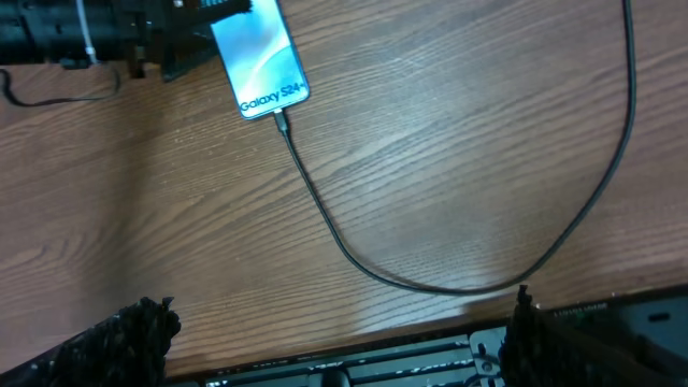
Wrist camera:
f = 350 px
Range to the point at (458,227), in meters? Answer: 0.347
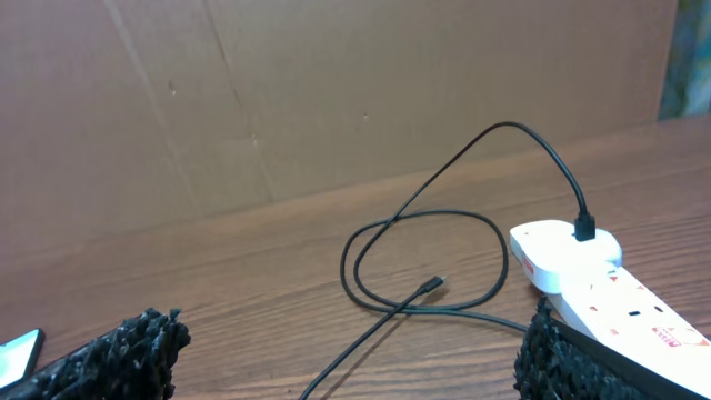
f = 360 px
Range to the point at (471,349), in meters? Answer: 0.291
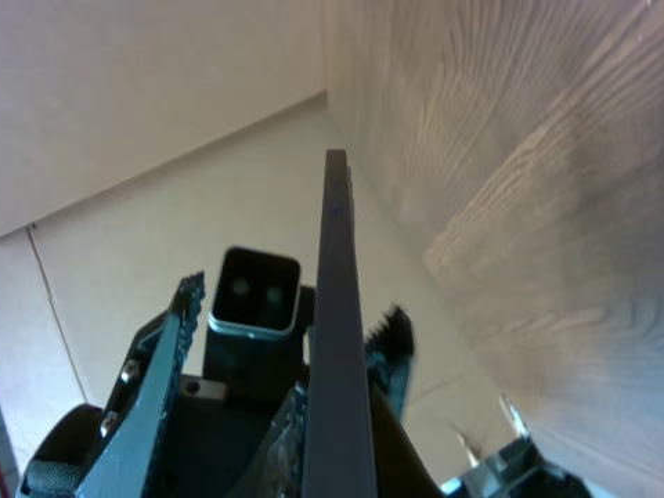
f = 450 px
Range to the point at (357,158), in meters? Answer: 0.934
